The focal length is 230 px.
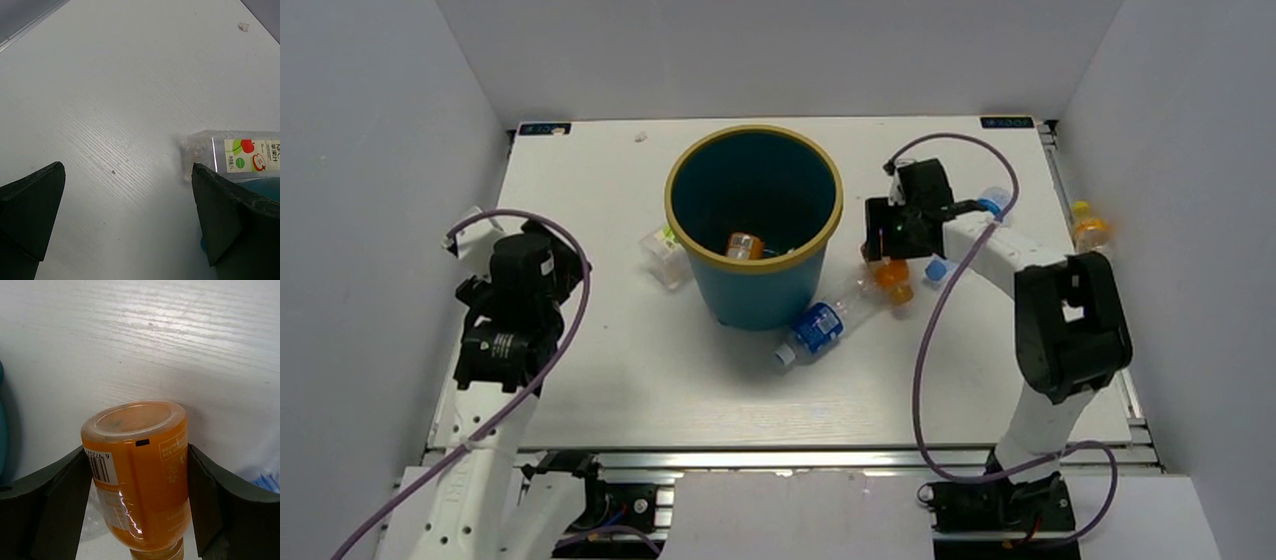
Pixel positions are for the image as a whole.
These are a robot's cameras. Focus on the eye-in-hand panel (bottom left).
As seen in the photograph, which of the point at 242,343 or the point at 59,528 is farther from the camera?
the point at 242,343

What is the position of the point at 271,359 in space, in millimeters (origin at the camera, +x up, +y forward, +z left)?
(45, 164, -97)

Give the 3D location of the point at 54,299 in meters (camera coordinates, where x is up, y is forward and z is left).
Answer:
(0.096, 0.185, 0.068)

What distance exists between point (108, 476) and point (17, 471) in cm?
16.1

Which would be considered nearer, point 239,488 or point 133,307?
point 239,488

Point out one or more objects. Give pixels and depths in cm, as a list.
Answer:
- orange bottle (138, 472): 11.2 cm

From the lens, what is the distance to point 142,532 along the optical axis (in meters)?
0.123

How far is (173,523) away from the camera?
12.6 centimetres

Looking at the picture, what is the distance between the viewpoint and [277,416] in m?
0.173

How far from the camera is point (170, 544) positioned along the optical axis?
0.129 m

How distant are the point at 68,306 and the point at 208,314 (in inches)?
4.27

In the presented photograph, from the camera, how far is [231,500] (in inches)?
2.52

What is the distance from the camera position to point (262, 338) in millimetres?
162

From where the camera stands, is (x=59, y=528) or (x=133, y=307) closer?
(x=59, y=528)

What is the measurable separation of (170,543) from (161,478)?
4.3 cm

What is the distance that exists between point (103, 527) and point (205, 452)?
5.08 inches

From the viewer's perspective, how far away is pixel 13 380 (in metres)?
0.210

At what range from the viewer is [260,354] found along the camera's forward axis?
165mm
